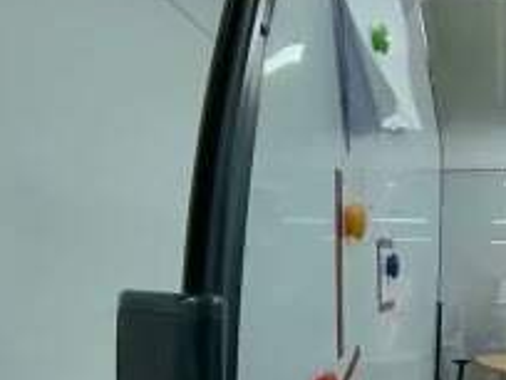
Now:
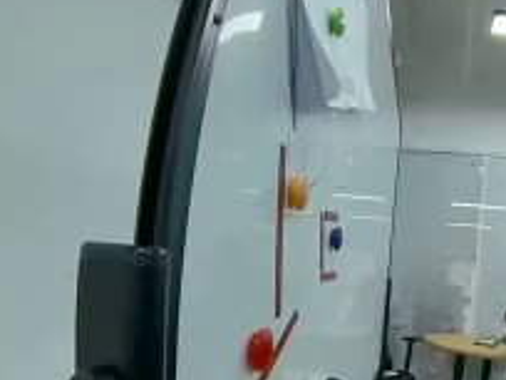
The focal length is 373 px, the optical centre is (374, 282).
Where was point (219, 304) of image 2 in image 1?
[280, 345]
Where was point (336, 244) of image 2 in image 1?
[393, 272]
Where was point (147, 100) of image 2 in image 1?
[188, 137]
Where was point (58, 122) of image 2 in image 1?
[102, 162]
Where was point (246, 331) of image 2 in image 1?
[310, 376]
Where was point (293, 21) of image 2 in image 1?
[341, 36]
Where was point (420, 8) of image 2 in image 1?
[447, 28]
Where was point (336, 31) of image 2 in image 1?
[380, 47]
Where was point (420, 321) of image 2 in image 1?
[471, 343]
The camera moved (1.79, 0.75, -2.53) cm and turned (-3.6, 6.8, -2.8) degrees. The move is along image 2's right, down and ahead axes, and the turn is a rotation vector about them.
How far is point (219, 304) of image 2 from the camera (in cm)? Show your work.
Match in image 1: (280, 345)
Lens distortion: too large to triangulate
Depth by eye: about 19.5 cm
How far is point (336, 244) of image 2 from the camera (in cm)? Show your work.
Match in image 1: (393, 272)
Lens distortion: small
With the camera's turn undone = (393, 272) rotated by (3.6, -6.8, 2.8) degrees = (350, 248)
Disparity in x = 350 - 336 = 14 px
Pixels from centre = 350 - 374 = -24 px
Depth = (focal length * move right - pixels from centre * move ahead) / disparity = (373 * 1.79 - (-24) * (-2.53)) / 14 = (667.67 - 60.72) / 14 = 606.95 / 14 = 43.4 cm
